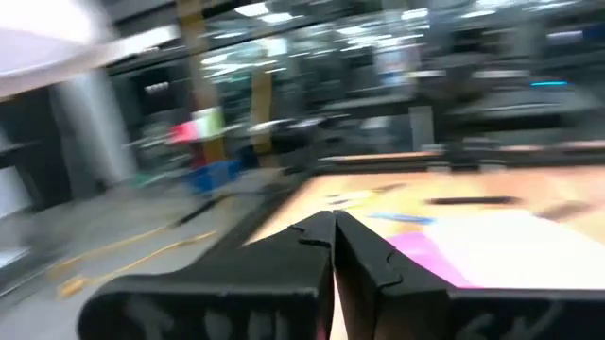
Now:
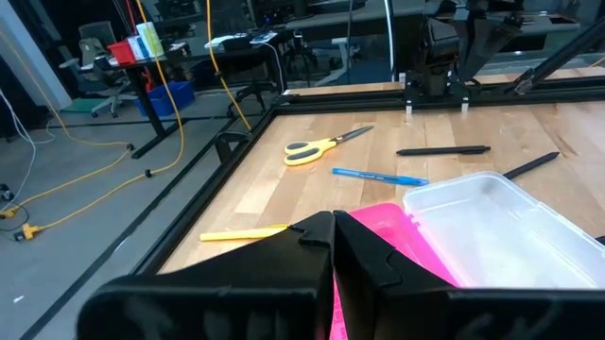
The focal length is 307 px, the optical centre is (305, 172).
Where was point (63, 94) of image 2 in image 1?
[123, 169]
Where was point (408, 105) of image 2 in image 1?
[443, 166]
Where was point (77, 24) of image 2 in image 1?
[149, 112]
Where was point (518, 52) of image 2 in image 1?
[546, 128]
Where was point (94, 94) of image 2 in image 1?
[149, 171]
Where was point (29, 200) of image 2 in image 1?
[77, 259]
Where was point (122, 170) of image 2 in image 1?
[164, 236]
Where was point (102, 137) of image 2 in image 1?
[151, 206]
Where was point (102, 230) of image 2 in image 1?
hidden
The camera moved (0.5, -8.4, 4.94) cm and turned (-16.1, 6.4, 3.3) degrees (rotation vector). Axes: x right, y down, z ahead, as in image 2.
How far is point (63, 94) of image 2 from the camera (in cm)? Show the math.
In image 1: (123, 169)
Lens distortion: small
Without the rotation = (123, 169) rotated by (16.1, -6.4, -3.3) degrees = (62, 89)
Disparity in y = 89 - 94 = -5 px, too small to triangulate
Depth by eye ≈ 409.1 cm
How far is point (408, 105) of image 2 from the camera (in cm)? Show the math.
In image 1: (443, 166)
Lens distortion: small
Without the rotation = (443, 166) rotated by (16.1, -6.4, -3.3) degrees = (406, 72)
Disparity in y = 72 - 105 = -33 px
Pixels from centre = 72 - 172 = -100 px
Depth = (focal length * move down - pixels from centre * move ahead) / disparity = (307 * (-8.4) - (-100) * 4.94) / (-33) = (-2578.8 - (-494)) / (-33) = -2084.8 / (-33) = 63.2 cm
